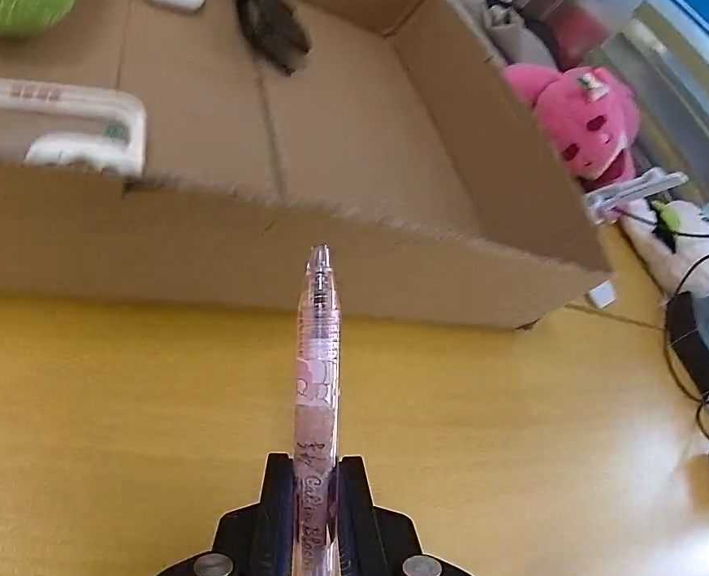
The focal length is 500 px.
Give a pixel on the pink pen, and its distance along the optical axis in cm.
(317, 396), 11.2 centimeters
